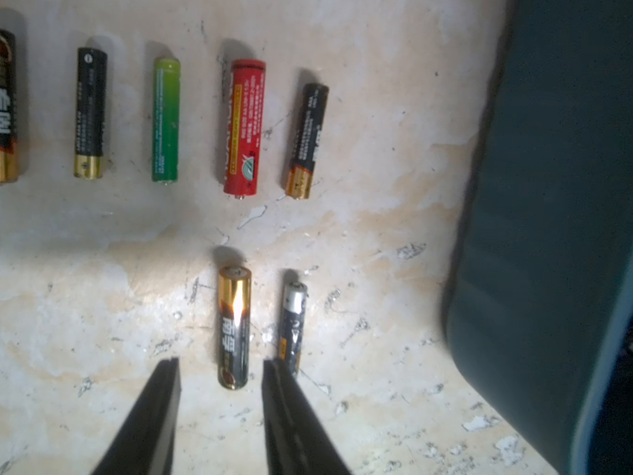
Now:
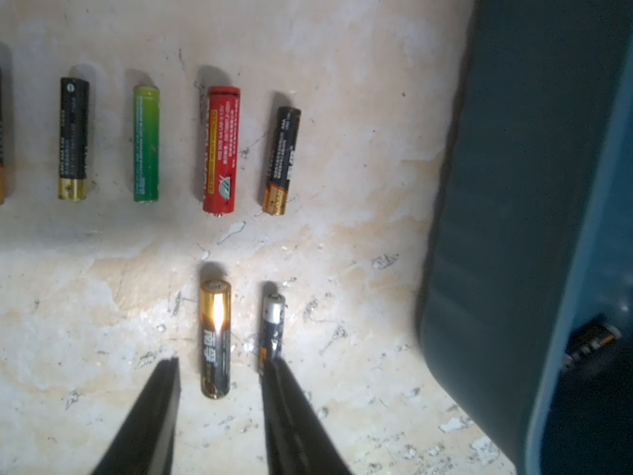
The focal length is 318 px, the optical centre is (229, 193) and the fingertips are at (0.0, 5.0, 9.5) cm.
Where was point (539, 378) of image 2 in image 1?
[596, 374]
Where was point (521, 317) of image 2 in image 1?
[573, 308]
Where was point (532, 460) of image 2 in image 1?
[578, 460]
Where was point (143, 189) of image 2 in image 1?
[162, 167]
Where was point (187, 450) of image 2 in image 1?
[202, 442]
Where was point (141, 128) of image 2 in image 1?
[161, 103]
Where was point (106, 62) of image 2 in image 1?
[124, 34]
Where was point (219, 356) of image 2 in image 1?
[238, 346]
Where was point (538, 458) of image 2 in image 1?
[584, 458]
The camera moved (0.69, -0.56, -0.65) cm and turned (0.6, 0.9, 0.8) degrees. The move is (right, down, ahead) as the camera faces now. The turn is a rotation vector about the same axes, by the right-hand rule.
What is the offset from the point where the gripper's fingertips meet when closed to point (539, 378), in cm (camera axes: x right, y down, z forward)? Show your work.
Match in image 1: (596, 374)
Lens distortion: small
With the camera's turn undone = (596, 374) rotated by (-0.6, -0.9, -0.8) degrees = (589, 370)
Parallax in x = 589 - 539 = 50 px
Pixels from centre = 589 - 229 = 360 px
Depth = (focal length * move right - pixels from centre * move ahead) / parallax = (318 * 0.69 - 360 * (-0.65)) / 50 = (219.42 - (-234)) / 50 = 453.42 / 50 = 9.1 cm
Right of the camera ≈ 8.9 cm
Down from the camera ≈ 5.0 cm
From the fingertips = (right, down, depth) - fingertips = (8.9, 5.0, 9.1) - (0.0, 5.0, 9.5) = (8.9, 0.0, -0.4) cm
Would the fingertips close on that exact spot? no
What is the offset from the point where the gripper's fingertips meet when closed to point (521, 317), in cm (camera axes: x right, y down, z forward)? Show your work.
Match in image 1: (573, 308)
Lens distortion: small
With the camera's turn undone = (573, 308) rotated by (-0.6, -0.9, -0.8) degrees = (565, 305)
Parallax in x = 565 - 521 = 44 px
Pixels from centre = 565 - 229 = 336 px
Depth = (focal length * move right - pixels from centre * move ahead) / parallax = (318 * 0.69 - 336 * (-0.65)) / 44 = (219.42 - (-218.4)) / 44 = 437.82 / 44 = 10.0 cm
Right of the camera ≈ 9.3 cm
Down from the camera ≈ 3.6 cm
From the fingertips = (right, down, depth) - fingertips = (9.3, 3.6, 10.0) - (0.0, 5.0, 9.5) = (9.3, -1.4, 0.5) cm
Would the fingertips close on that exact spot? no
